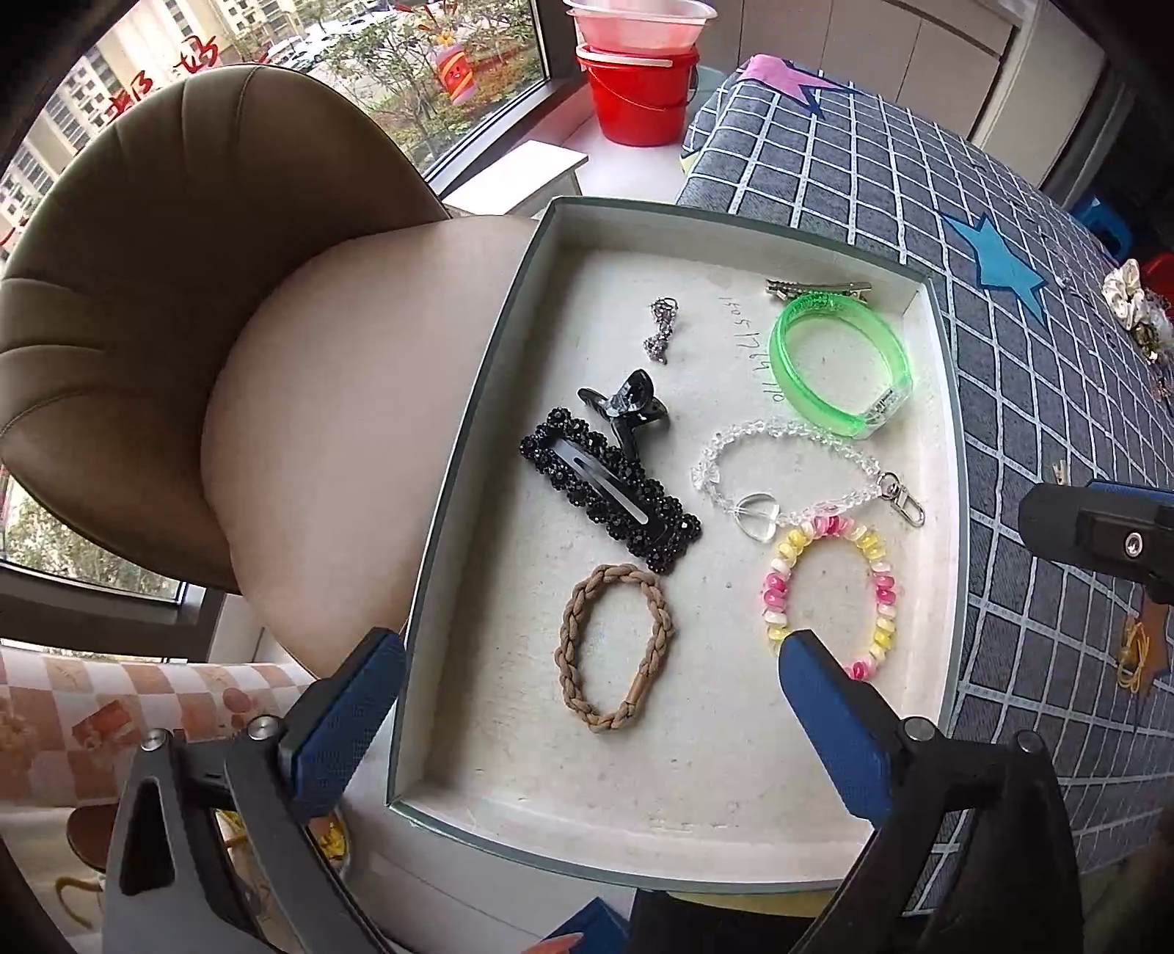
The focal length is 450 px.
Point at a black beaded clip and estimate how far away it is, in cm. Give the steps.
Location: (613, 488)
Edge pixels: (539, 425), (683, 552)
Apparent size = √((683 - 539)² + (552 - 425)²) = 192 px
Real size ≈ 8.1 cm
Distance from the camera = focal length · real size / apparent size = 450 · 8.1 / 192 = 19.0 cm
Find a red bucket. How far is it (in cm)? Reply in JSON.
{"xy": [646, 114], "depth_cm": 91.0}
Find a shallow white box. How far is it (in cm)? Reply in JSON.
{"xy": [711, 793], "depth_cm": 15.4}
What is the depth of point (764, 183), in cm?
23.9
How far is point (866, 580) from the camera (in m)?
0.17
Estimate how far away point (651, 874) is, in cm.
12.5
